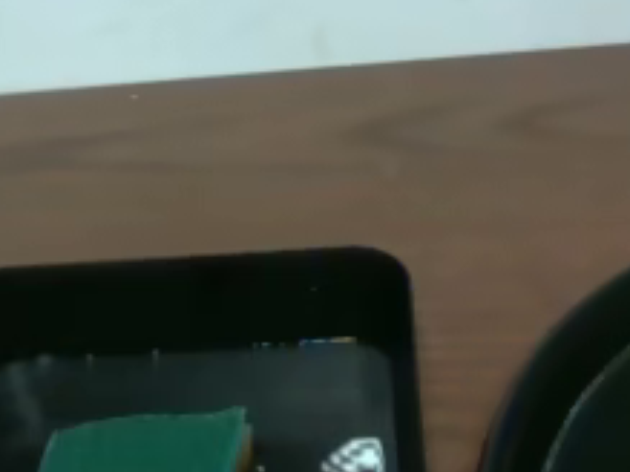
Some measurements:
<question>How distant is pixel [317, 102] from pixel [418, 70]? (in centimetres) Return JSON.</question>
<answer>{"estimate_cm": 7.2}</answer>
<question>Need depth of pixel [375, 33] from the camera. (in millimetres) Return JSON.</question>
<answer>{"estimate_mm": 595}</answer>
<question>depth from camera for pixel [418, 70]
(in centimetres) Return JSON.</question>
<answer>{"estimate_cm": 59.5}</answer>
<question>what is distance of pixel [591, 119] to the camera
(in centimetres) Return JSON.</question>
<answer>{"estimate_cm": 51.4}</answer>
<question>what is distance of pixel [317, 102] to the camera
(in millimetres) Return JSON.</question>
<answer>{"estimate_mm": 570}</answer>
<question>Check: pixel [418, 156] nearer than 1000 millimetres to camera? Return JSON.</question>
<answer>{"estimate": true}</answer>
